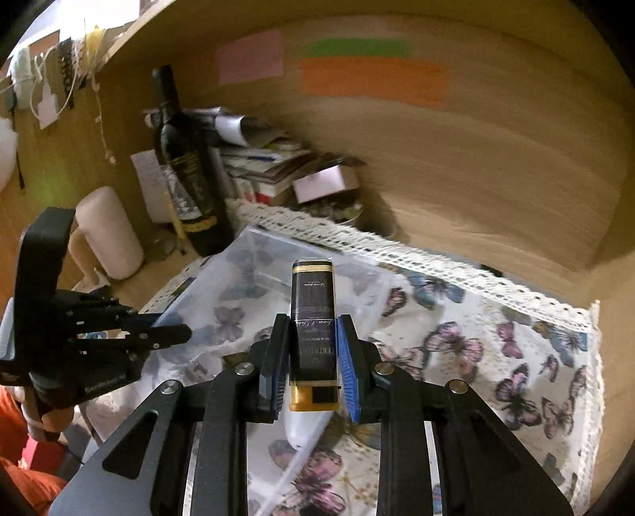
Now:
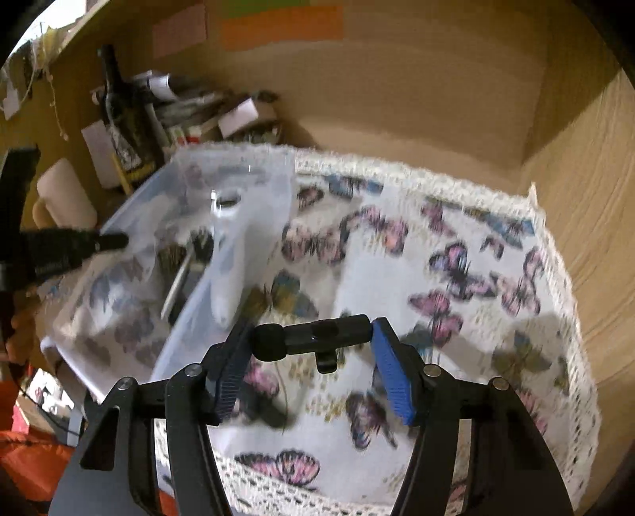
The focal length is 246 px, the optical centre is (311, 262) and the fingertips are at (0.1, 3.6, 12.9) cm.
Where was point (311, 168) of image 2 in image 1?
[395, 263]
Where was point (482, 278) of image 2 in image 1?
[535, 405]
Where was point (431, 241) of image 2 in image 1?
[500, 367]
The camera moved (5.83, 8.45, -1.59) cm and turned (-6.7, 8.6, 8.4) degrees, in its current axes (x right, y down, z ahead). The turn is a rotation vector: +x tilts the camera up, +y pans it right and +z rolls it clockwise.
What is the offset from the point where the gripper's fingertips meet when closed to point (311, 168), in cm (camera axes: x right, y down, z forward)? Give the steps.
Same point in image 1: (395, 263)
Lens distortion: too large to triangulate
Depth ≈ 33.3 cm
Right of the camera ≈ 0.1 cm
Down from the camera ≈ -13.4 cm
From the fingertips = (right, down, depth) − fingertips = (0.1, -13.4, 33.3) − (0.1, 3.6, 12.9) = (0.0, -17.0, 20.4) cm
Between the fingers? no
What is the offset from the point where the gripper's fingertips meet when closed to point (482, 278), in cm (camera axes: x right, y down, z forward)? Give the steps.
Same point in image 1: (535, 405)
Lens distortion: too large to triangulate
Depth ≈ 21.3 cm
Right of the camera ≈ 18.2 cm
Down from the camera ≈ 1.7 cm
From the fingertips = (right, down, depth) − fingertips = (18.2, 1.7, 21.3) − (0.1, 3.6, 12.9) = (18.1, -1.9, 8.4) cm
Between the fingers? no
